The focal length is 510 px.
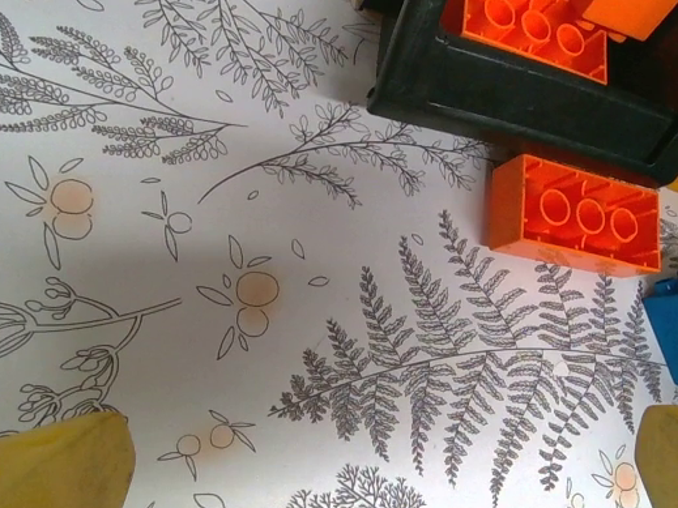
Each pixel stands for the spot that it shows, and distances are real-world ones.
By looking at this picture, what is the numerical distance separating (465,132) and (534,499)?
129 mm

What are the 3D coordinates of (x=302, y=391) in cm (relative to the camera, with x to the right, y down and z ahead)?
(-1.1, 4.2, 15.7)

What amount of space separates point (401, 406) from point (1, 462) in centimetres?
11.4

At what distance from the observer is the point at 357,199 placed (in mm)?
174

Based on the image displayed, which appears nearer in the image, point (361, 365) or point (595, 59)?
point (361, 365)

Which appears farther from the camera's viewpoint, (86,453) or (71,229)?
(71,229)

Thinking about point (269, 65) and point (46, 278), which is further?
point (269, 65)

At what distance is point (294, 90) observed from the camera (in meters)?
0.174

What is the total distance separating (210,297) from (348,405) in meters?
0.054

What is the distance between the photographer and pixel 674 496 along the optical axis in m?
0.080

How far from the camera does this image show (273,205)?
0.165m

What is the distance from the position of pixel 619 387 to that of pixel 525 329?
49 mm

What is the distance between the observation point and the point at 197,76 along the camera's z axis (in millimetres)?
165

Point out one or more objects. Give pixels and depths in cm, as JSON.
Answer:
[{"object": "table", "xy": [148, 260], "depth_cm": 15.1}]

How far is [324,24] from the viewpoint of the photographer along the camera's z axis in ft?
0.597

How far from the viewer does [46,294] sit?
5.58 inches

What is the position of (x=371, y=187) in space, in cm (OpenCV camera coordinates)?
(1.1, -2.3, 17.6)

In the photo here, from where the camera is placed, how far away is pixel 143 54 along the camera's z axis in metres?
0.161
